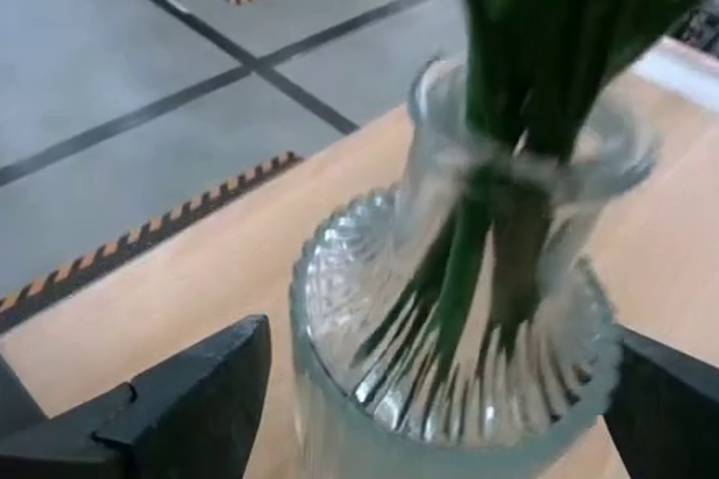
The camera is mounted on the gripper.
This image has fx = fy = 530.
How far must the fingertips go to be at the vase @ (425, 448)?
0.023 m
